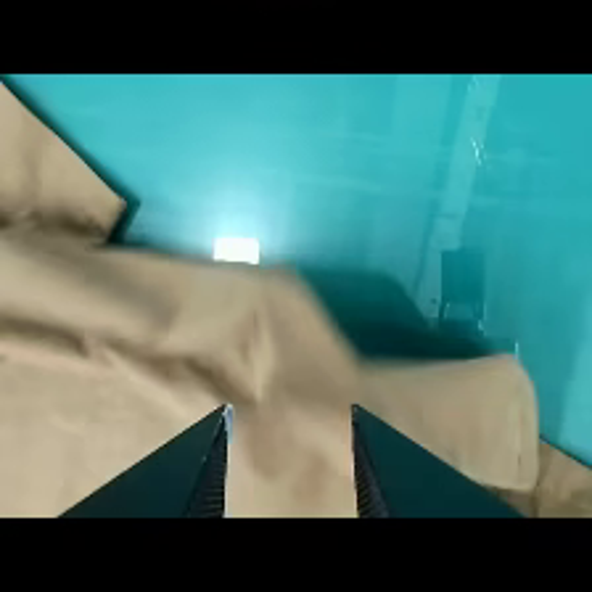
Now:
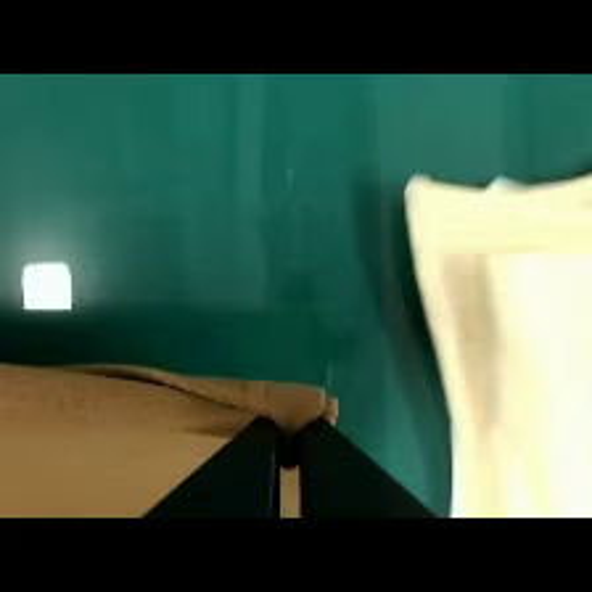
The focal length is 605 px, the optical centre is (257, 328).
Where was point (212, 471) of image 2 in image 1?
on the gripper
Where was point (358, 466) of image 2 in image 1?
on the gripper
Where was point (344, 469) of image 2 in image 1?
on the gripper
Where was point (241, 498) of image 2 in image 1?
on the gripper
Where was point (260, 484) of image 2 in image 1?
on the gripper
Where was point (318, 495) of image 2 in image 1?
on the gripper
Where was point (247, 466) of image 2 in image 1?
on the gripper
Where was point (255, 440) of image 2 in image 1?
on the gripper
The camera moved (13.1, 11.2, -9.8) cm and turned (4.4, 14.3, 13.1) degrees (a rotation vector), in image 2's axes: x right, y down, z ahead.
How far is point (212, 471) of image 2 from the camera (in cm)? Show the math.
Match in image 1: it moves with the camera, so can't triangulate
Depth by eye ≈ 14.6 cm
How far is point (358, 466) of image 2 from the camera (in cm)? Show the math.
Match in image 1: it moves with the camera, so can't triangulate
Depth by eye ≈ 14.8 cm
